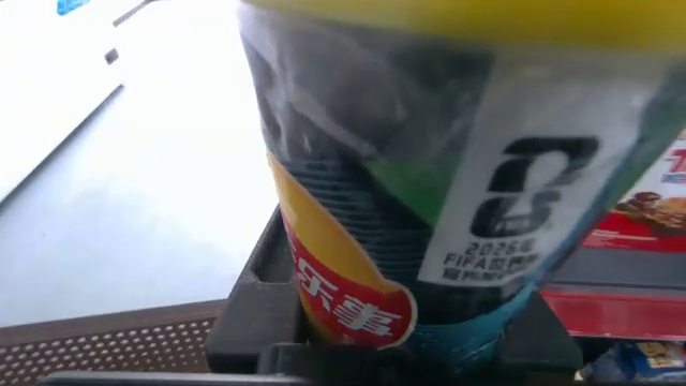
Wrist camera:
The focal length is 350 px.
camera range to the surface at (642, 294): 28.7 centimeters
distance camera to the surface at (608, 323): 28.7 centimeters
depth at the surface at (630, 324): 28.7 centimeters
